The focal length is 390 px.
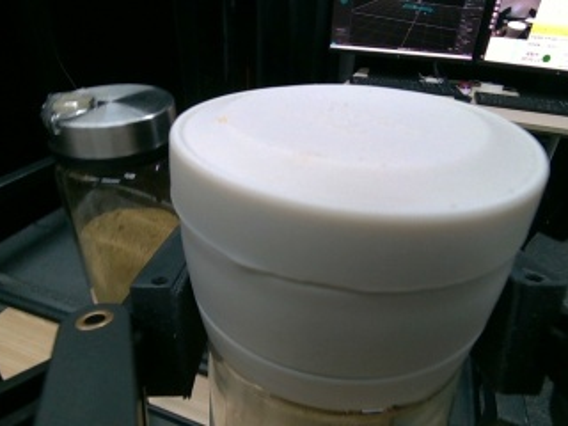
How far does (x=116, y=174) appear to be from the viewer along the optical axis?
165 millimetres

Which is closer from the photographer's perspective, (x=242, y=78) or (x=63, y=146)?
(x=63, y=146)

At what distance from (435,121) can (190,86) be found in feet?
6.091

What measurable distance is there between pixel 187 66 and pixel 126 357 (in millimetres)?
1879

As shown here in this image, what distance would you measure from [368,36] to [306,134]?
6.341ft

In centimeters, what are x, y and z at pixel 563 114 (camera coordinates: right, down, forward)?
(104.2, -36.8, 141.0)

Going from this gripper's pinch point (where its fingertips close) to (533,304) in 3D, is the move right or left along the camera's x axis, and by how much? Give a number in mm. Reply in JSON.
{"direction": "right", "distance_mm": 36}

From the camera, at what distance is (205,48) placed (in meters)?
1.985

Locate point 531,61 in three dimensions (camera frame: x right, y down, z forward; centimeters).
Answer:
(105.3, -64.6, 161.0)

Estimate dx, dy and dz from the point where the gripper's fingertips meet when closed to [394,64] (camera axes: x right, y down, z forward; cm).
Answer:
(55.2, -75.8, 182.8)

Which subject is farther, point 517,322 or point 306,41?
point 306,41

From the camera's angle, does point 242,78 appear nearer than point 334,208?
No

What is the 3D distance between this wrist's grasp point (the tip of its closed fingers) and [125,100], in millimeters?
115

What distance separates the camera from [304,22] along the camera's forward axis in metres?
1.942

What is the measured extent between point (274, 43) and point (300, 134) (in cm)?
215.6

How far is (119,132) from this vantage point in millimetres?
156

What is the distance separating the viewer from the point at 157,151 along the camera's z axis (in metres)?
0.171

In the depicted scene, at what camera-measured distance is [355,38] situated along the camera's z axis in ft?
5.896

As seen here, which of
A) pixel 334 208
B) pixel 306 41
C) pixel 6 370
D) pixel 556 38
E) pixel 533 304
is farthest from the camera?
pixel 306 41

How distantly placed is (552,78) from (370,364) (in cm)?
204.9

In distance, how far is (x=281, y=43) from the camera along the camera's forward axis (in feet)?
6.612

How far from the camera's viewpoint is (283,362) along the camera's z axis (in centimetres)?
6.3

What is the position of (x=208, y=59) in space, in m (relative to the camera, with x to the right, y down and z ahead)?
(-0.394, -0.804, 2.019)

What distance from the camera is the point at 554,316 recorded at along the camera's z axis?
0.238 ft

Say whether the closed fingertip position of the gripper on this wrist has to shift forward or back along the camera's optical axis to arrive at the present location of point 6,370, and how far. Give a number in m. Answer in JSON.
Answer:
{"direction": "forward", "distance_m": 0.364}

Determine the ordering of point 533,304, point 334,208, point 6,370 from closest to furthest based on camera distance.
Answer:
point 334,208 → point 533,304 → point 6,370

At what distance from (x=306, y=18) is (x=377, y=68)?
0.440 meters
